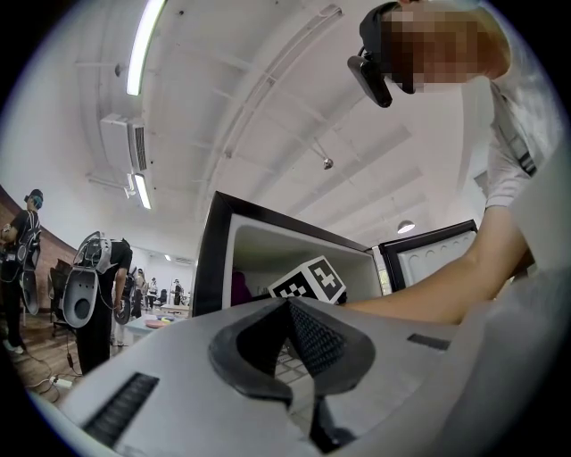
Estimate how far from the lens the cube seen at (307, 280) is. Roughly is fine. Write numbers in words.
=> sixteen centimetres
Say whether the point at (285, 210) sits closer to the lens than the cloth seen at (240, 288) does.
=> no
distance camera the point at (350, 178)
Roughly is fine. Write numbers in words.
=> three hundred six centimetres
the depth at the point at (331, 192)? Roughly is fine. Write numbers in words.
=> three hundred forty-two centimetres
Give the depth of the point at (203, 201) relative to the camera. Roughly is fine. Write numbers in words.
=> three hundred thirty-two centimetres
